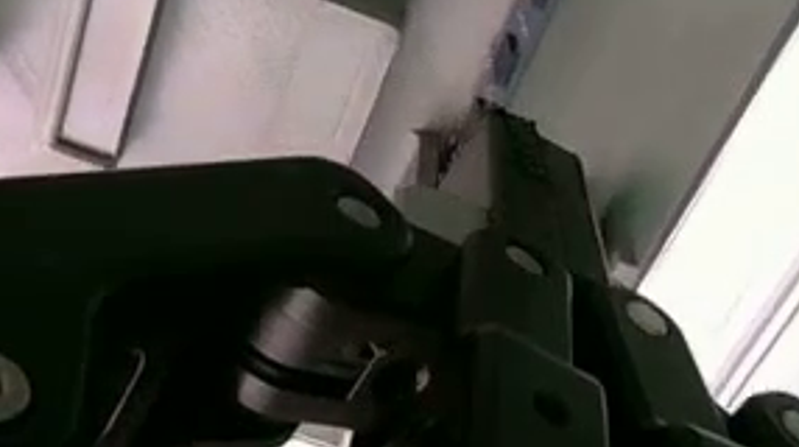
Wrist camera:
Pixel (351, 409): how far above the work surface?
13.4 cm

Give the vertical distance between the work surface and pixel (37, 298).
15.2 cm

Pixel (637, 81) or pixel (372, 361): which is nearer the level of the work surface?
pixel (637, 81)

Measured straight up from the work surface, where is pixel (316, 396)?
13.4 cm

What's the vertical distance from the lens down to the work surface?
22.1 cm

